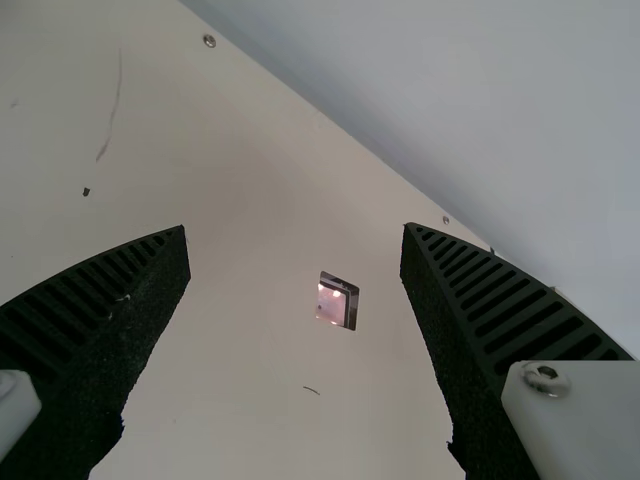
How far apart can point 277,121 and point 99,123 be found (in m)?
0.191

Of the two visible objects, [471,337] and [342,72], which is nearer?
[471,337]

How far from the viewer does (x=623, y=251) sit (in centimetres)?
71.8

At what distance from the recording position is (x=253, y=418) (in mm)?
327

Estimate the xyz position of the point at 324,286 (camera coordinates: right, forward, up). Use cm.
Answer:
(0.4, 42.8, -5.7)

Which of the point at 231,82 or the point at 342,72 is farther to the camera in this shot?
the point at 342,72

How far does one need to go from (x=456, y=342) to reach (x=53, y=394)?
0.265ft

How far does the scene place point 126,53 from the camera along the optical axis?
1.090ft

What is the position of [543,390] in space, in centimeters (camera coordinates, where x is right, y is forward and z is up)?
(3.7, 6.5, -2.6)

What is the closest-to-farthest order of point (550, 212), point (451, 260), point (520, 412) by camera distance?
1. point (520, 412)
2. point (451, 260)
3. point (550, 212)

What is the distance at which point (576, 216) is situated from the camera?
0.653 metres

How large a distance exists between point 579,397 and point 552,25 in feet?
1.568

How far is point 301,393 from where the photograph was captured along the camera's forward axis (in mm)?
368

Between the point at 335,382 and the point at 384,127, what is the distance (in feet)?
1.171

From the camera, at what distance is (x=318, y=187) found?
0.462 metres

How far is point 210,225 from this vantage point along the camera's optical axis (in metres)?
0.347

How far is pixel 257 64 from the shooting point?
44.4cm

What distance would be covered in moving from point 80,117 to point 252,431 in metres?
0.284

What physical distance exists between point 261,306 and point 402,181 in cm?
33.5

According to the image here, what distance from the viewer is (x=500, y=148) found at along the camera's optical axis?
1.861ft

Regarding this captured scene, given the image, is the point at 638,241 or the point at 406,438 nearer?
the point at 406,438

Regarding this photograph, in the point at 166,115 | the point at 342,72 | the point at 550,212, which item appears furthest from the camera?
the point at 550,212

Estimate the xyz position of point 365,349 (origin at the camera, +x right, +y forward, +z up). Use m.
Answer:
(0.051, 0.445, -0.132)
